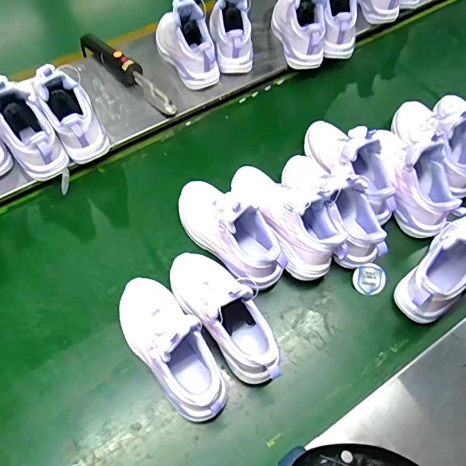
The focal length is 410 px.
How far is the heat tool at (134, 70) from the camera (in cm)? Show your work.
Edge pixels: (80, 38), (176, 108)
Actual span across the line of sight: about 23.3 cm
Apparent span = sqrt((176 - 80)^2 + (108 - 38)^2) = 119 px
Distance = focal length * actual span / apparent span = 410 * 23.3 / 119 = 80.3 cm
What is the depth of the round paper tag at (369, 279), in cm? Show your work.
Edge pixels: (352, 279), (386, 279)
Actual span across the line of sight: about 5.4 cm
Apparent span = 386 - 352 = 34 px
Distance = focal length * actual span / apparent span = 410 * 5.4 / 34 = 65.1 cm
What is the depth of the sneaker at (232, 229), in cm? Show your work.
Edge pixels: (182, 188), (282, 273)
Actual span across the line of sight: about 20.2 cm
Apparent span = sqrt((282 - 182)^2 + (273 - 188)^2) = 131 px
Distance = focal length * actual span / apparent span = 410 * 20.2 / 131 = 63.2 cm
